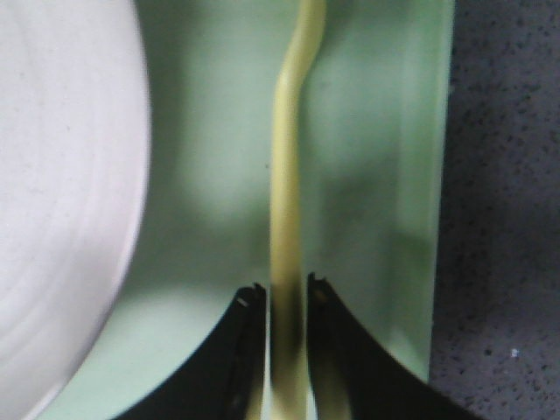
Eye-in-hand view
> Find how much the cream-white plate @ 74,140 is above or below the end effector axis, per the wrist camera.
42 mm up
